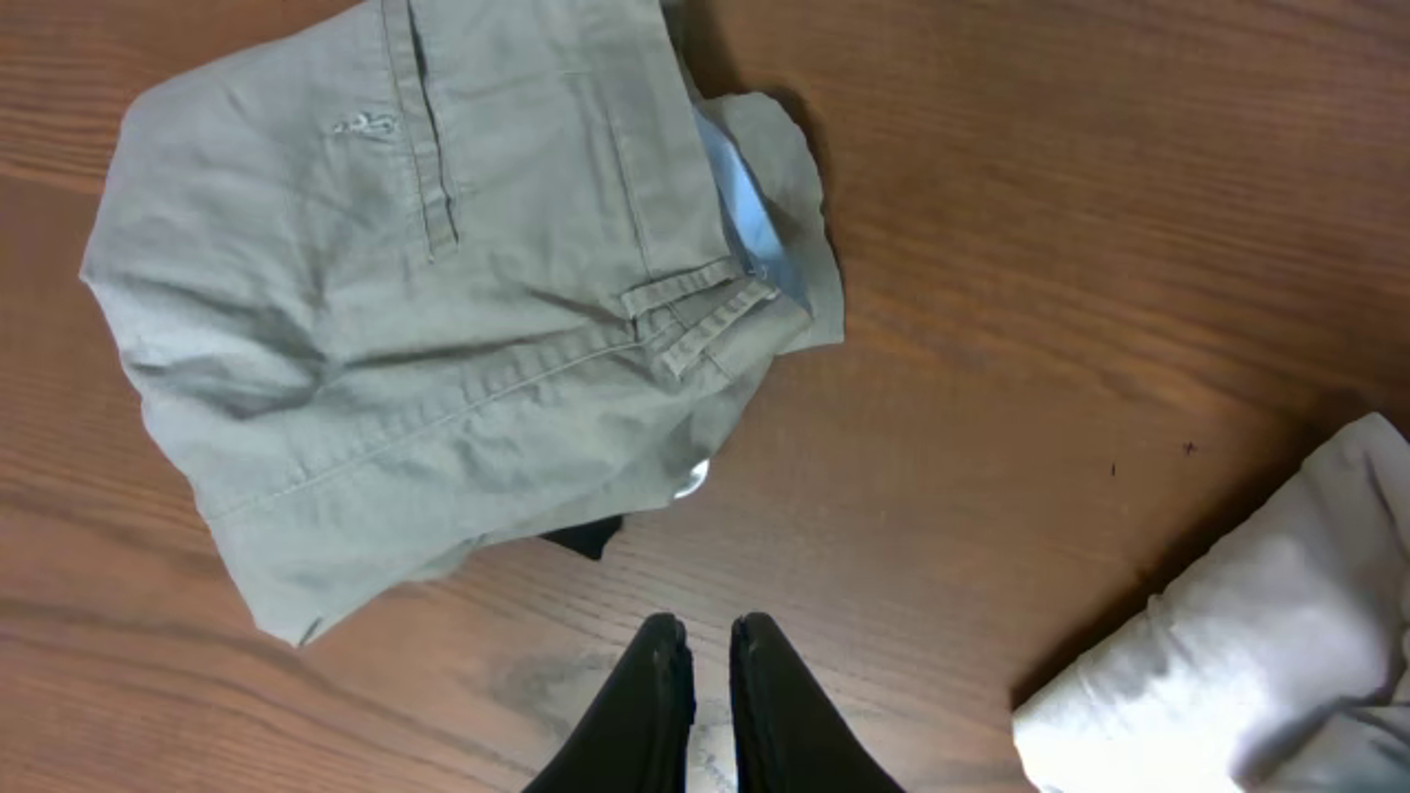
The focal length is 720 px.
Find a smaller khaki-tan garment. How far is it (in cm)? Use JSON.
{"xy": [452, 318], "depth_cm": 26.8}
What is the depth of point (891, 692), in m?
0.364
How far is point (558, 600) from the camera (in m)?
0.385
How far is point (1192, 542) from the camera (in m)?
0.353
